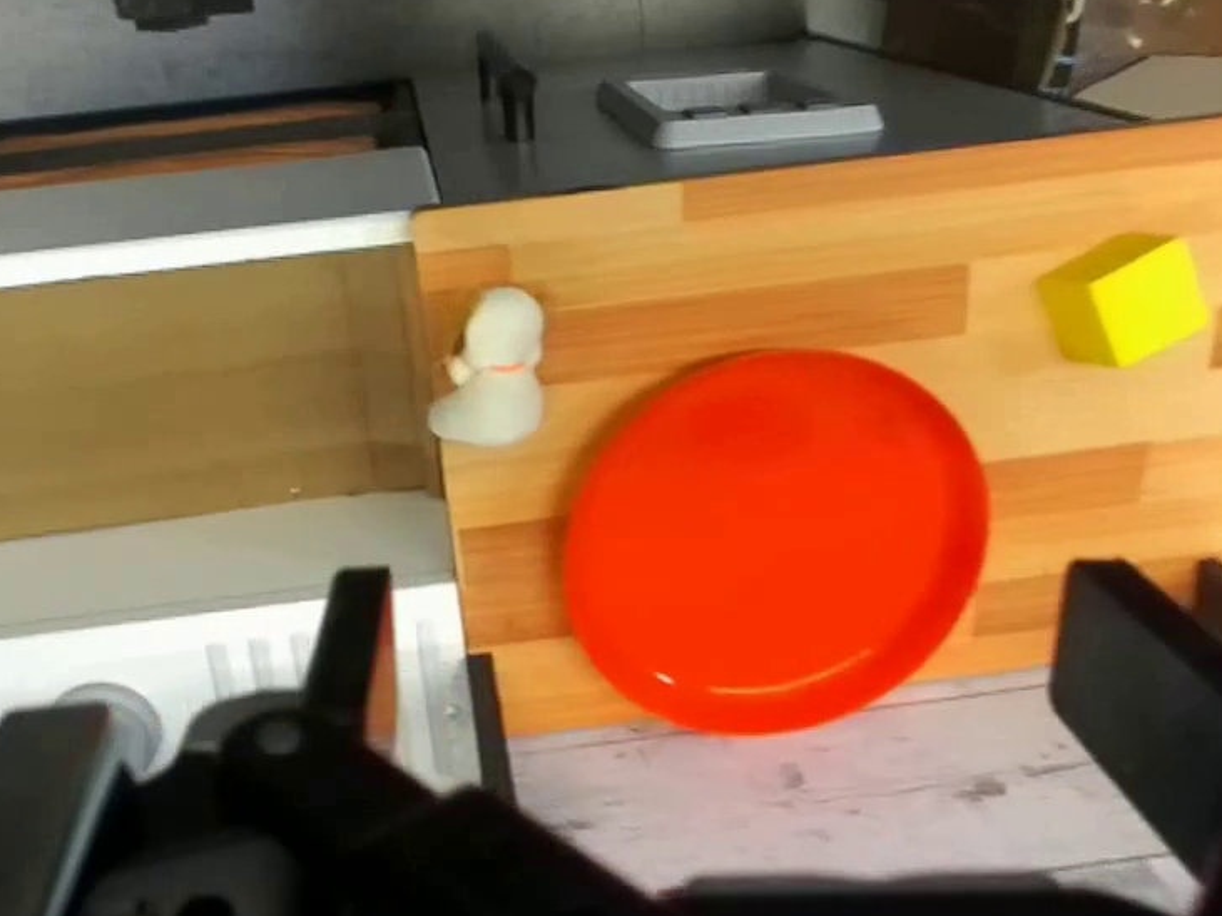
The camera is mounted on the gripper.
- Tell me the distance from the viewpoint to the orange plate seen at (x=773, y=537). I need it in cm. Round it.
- 53 centimeters
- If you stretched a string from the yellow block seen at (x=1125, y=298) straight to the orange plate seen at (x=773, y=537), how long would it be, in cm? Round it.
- 16 centimeters
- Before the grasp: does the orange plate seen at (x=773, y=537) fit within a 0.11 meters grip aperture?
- No
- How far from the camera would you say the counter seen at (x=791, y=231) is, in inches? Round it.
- 19 inches
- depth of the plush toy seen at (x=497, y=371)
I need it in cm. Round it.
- 45 centimeters
